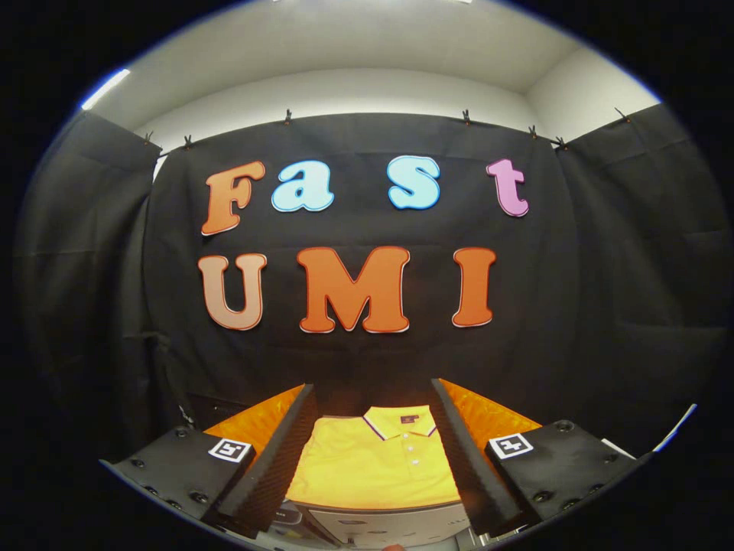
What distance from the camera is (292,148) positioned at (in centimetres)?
89.3

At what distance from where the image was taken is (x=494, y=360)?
844 millimetres

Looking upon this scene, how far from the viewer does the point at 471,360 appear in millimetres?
846

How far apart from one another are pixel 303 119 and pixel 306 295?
2.946 feet

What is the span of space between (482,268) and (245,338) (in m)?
0.95

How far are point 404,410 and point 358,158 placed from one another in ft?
3.20

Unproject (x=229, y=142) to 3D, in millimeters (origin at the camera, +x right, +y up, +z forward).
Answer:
(-653, 731, 898)

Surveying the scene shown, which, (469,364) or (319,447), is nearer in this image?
(319,447)

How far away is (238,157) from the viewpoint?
89.5cm

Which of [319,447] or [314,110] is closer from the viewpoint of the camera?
[319,447]

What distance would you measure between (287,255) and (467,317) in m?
0.70

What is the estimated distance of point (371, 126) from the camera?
0.89 meters

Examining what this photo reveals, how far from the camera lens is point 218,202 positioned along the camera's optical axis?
0.89 m

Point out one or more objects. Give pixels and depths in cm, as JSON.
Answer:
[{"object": "folded yellow polo shirt", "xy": [375, 463], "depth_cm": 30.7}]

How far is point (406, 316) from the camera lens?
0.85 metres

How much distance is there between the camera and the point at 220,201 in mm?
886

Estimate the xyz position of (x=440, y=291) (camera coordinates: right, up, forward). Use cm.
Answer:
(25.6, -6.2, 85.3)
